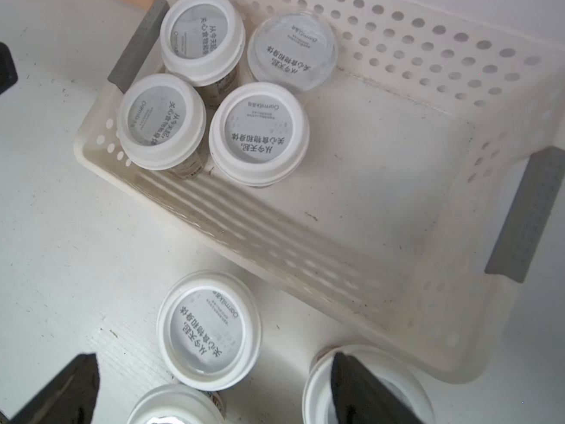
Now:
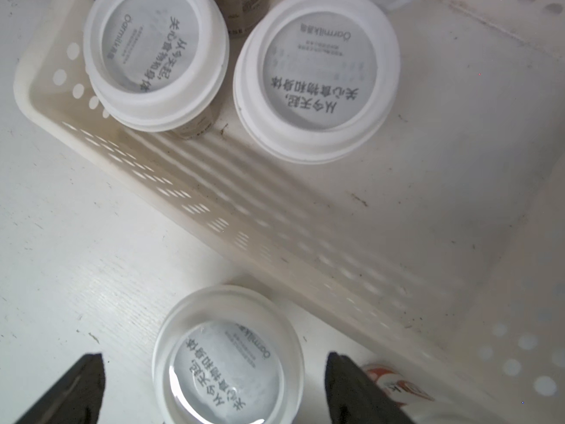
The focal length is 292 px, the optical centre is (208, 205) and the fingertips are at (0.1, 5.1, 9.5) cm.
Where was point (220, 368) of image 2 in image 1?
[203, 326]
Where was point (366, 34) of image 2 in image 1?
[285, 106]
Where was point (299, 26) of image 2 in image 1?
[247, 103]
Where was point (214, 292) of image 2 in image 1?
[199, 274]
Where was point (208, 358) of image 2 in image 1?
[195, 320]
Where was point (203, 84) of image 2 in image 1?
[189, 139]
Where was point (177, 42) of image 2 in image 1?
[174, 115]
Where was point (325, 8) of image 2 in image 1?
[260, 93]
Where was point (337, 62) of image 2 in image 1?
[271, 123]
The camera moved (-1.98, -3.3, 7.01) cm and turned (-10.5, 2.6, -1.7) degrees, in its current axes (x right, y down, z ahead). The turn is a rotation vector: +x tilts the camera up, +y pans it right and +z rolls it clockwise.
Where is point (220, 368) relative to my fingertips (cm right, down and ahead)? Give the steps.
In image 1: (203, 326)
Lens distortion: small
Without the rotation = (203, 326) rotated by (10.5, -2.6, 1.7) degrees = (188, 267)
Parallax in y = 267 - 368 = -101 px
Pixels from centre = 267 - 205 = 62 px
Depth = (focal length · move down - pixels from centre · move ahead) / parallax = (292 · (-3.3) - 62 · 7.01) / (-101) = (-963.6 - 434.62) / (-101) = -1398.22 / (-101) = 13.8 cm
Right of the camera ≈ 0.6 cm
Down from the camera ≈ 7.1 cm
From the fingertips = (right, down, depth) - fingertips = (0.6, 7.1, 13.8) - (0.1, 5.1, 9.5) = (0.5, 2.0, 4.3) cm
Between the fingers? no
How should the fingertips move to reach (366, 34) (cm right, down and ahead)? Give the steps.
In image 1: (285, 106)
Lens distortion: small
Without the rotation = (285, 106) rotated by (10.5, -2.6, 1.7) degrees = (281, 46)
Parallax in x = 281 - 366 = -85 px
Pixels from centre = 281 - 208 = 73 px
Depth = (focal length · move right - pixels from centre · move ahead) / parallax = (292 · (-1.98) - 73 · 7.01) / (-85) = (-578.16 - 511.73) / (-85) = -1089.89 / (-85) = 12.8 cm
Right of the camera ≈ 7.0 cm
Down from the camera ≈ -7.0 cm
From the fingertips = (right, down, depth) - fingertips = (7.0, -7.0, 12.8) - (0.1, 5.1, 9.5) = (6.9, -12.1, 3.3) cm
Between the fingers? no
